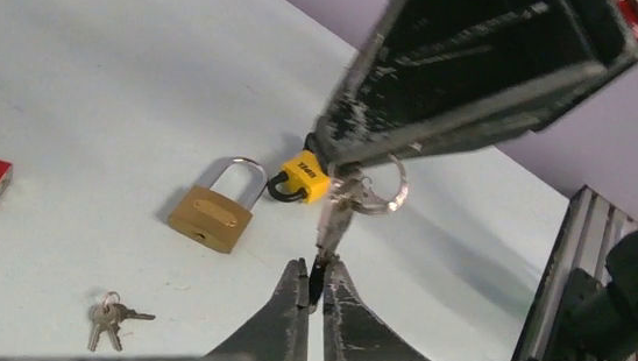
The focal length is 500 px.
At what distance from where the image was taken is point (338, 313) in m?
0.100

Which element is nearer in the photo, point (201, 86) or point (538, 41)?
point (538, 41)

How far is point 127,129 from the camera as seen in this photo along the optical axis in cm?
46.6

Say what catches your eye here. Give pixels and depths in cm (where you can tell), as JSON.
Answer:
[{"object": "ring", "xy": [385, 184]}, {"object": "brass padlock", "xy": [212, 211], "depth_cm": 40.9}, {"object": "yellow padlock", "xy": [304, 176], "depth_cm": 47.2}]

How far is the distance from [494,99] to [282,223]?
333 mm

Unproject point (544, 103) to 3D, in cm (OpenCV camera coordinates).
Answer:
(6.6, -2.2, 14.6)

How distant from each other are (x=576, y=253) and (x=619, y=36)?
52.7cm

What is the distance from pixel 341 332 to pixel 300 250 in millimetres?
350

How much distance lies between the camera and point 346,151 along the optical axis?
0.131 meters

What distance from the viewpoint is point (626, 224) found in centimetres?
69.1

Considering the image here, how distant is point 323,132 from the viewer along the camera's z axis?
0.133 meters

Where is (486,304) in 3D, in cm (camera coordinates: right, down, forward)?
(16.2, 12.1, 47.8)

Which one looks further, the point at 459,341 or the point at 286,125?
the point at 286,125

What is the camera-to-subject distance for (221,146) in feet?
1.639

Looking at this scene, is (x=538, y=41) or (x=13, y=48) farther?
(x=13, y=48)

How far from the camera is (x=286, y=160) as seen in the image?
521 mm

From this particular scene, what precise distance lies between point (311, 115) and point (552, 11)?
461 millimetres

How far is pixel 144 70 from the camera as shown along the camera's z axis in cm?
54.1
